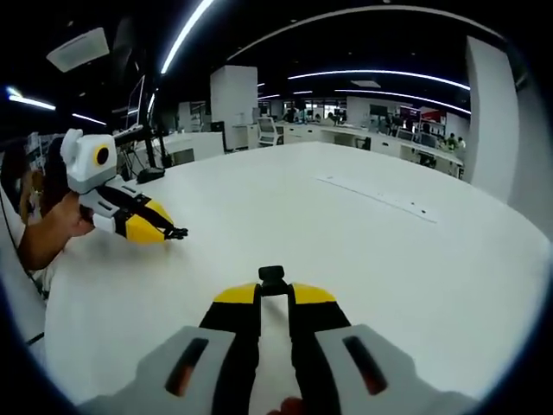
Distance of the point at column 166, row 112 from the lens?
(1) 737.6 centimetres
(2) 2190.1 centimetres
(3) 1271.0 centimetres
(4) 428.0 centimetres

4

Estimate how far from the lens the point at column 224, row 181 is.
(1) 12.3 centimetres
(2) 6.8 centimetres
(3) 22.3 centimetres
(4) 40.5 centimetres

4

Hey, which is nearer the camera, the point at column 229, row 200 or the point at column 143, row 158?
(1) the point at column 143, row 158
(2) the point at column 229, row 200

2

